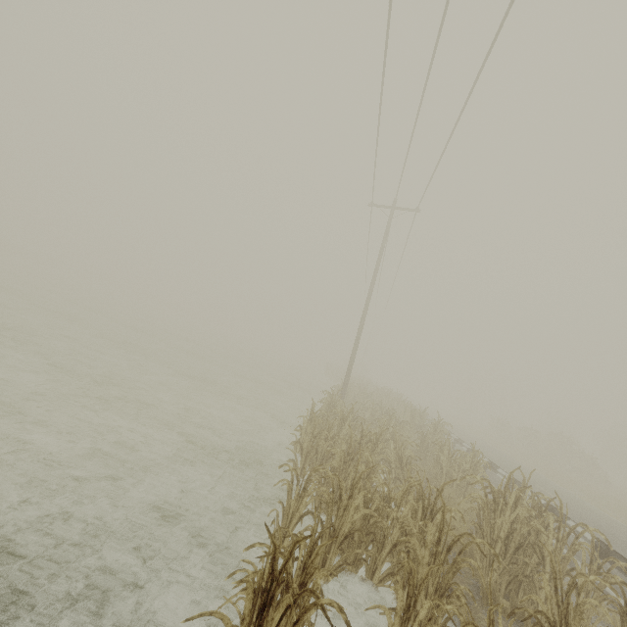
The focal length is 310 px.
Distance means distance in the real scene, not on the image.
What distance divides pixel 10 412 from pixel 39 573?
14.4 ft

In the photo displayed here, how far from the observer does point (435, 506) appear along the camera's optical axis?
4613mm

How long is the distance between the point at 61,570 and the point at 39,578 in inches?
7.8

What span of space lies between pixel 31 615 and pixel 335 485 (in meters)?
4.55

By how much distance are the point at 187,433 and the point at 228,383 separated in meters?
8.11

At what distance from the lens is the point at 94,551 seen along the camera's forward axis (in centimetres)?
389

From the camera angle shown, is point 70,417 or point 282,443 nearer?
point 70,417

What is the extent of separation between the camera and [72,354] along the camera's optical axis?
11.8 meters

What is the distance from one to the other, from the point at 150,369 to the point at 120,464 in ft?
27.6

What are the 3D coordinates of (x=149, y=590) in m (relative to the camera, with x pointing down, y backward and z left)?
(3.21, -3.63, 1.90)

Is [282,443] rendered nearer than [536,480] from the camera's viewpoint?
Yes

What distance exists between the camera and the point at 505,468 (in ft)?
55.3

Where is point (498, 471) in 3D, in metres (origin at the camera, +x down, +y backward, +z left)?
(5.96, -11.81, -6.96)

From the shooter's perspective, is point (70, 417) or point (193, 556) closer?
point (193, 556)

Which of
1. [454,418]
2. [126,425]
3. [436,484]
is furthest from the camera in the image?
[454,418]

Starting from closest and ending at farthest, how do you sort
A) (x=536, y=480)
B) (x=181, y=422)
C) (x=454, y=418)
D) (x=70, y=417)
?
(x=70, y=417) → (x=181, y=422) → (x=536, y=480) → (x=454, y=418)

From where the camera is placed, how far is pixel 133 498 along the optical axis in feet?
16.7

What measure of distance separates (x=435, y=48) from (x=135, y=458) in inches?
482

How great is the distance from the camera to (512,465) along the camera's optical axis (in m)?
19.1

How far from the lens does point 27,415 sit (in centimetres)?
645

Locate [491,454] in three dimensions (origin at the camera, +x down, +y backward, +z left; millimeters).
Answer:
(9361, -20875, -11840)

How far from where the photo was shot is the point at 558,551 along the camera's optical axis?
16.2 ft
